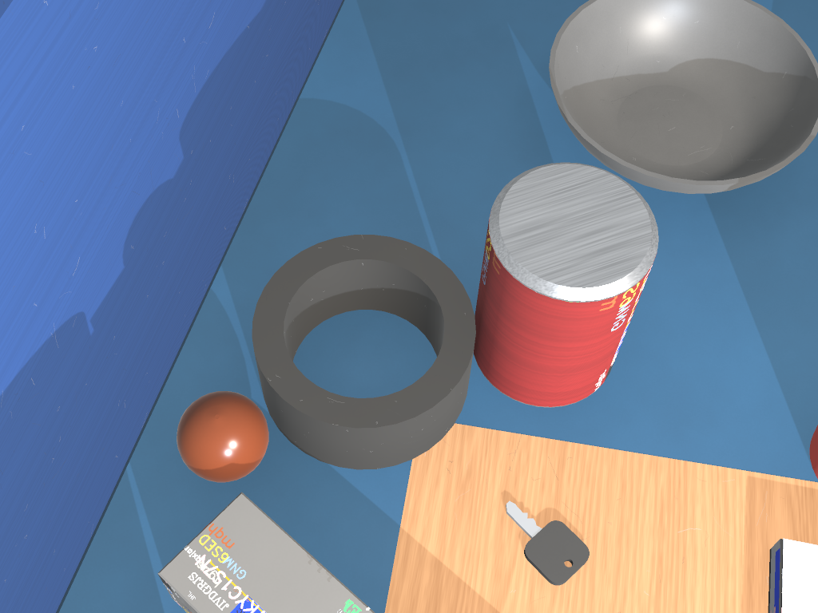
<question>how far between the spot at pixel [734, 174] and the key at [550, 547]
Round it. Answer in a sentence.</question>
<answer>In the real scene, the spot at pixel [734, 174] and the key at [550, 547] are separated by 0.24 metres, point to point.</answer>
<question>i need the depth for the key at [550, 547]
Round it. Answer in a sentence.</question>
<answer>Measured from the camera, the key at [550, 547] is 0.50 metres away.</answer>
<question>How far is the spot at pixel [283, 305] from where the picture was taken? Round it. Answer in a sentence.</question>
<answer>Seen from the camera, the spot at pixel [283, 305] lies at a depth of 0.51 metres.</answer>
<question>How far does the bowl at [685, 90] lie from the point of view of this shot? Round it. Answer in a sentence.</question>
<answer>Relative to the camera, the bowl at [685, 90] sits at a depth of 0.65 metres.</answer>
<question>Distance of the can at [560, 281] from the lens? Round it. Tell me briefly.</question>
<answer>The scene depth at the can at [560, 281] is 0.45 metres.</answer>
